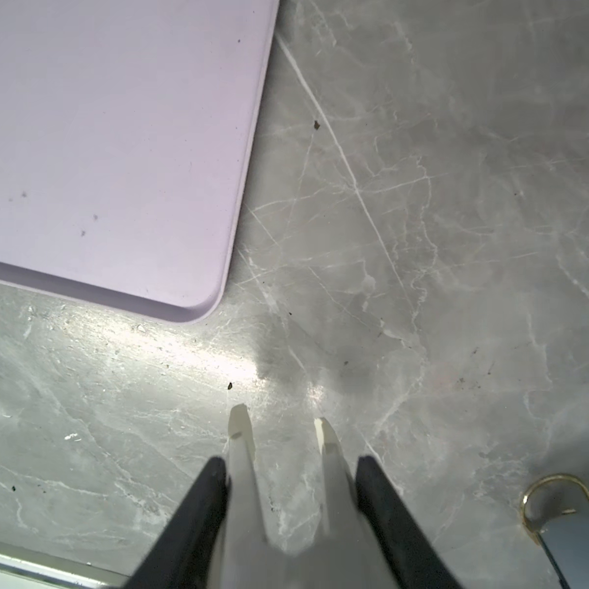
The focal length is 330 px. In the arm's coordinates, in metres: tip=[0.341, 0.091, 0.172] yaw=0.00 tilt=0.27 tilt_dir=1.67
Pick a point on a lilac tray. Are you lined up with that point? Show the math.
Lilac tray: at (40, 128)
Going straight down, the gripper lands at: (285, 472)
Gap right in the image ≈ -0.168 m
Gap up in the image ≈ 0.121 m
Image right, in the arm's axes = (cos(yaw), sin(yaw)) = (cos(0.00), sin(0.00)) = (1.000, 0.000)
Image up, in the arm's axes = (-sin(yaw), cos(yaw)) = (0.000, 1.000)
Move = gap right * image right + gap up * image up = -0.168 * (1.000, 0.000) + 0.121 * (0.000, 1.000) = (-0.168, 0.121) m
Target = tip + move = (0.341, 0.091) + (-0.168, 0.121) = (0.173, 0.212) m
Distance to move = sqrt((-0.168)^2 + 0.121^2) = 0.207 m
Lined up (within 0.02 m)? 0.207 >= 0.02, so no
